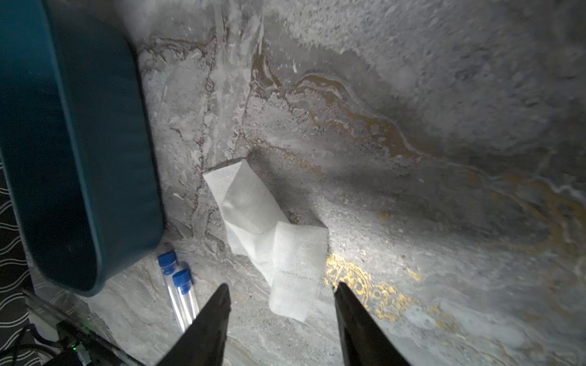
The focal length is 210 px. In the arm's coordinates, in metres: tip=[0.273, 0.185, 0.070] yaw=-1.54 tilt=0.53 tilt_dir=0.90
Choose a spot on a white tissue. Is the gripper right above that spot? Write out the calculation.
White tissue: pixel (290, 267)
Going straight down, the gripper lands at: (316, 247)
Gap right in the image ≈ -0.015 m
Gap up in the image ≈ -0.014 m
Image right, in the arm's axes = (cos(yaw), sin(yaw)) = (cos(-1.54), sin(-1.54)) = (0.031, -1.000)
Image up, in the arm's axes = (-sin(yaw), cos(yaw)) = (1.000, 0.031)
Move = gap right × image right + gap up × image up = -0.015 × (0.031, -1.000) + (-0.014) × (1.000, 0.031) = (-0.014, 0.015) m
Goal = tip + move = (0.273, 0.185) + (-0.014, 0.015) = (0.259, 0.200) m
Distance to move = √((-0.014)² + 0.015²) = 0.021 m
Lined up (within 0.02 m)? 0.021 ≥ 0.02, so no
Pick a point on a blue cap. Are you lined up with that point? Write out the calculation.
Blue cap: pixel (182, 277)
Going straight down, the gripper lands at: (316, 247)
Gap right in the image ≈ -0.141 m
Gap up in the image ≈ -0.060 m
Image right, in the arm's axes = (cos(yaw), sin(yaw)) = (cos(-1.54), sin(-1.54)) = (0.031, -1.000)
Image up, in the arm's axes = (-sin(yaw), cos(yaw)) = (1.000, 0.031)
Move = gap right × image right + gap up × image up = -0.141 × (0.031, -1.000) + (-0.060) × (1.000, 0.031) = (-0.064, 0.139) m
Goal = tip + move = (0.273, 0.185) + (-0.064, 0.139) = (0.209, 0.324) m
Distance to move = √((-0.064)² + 0.139²) = 0.153 m
Lined up (within 0.02 m)? 0.153 ≥ 0.02, so no
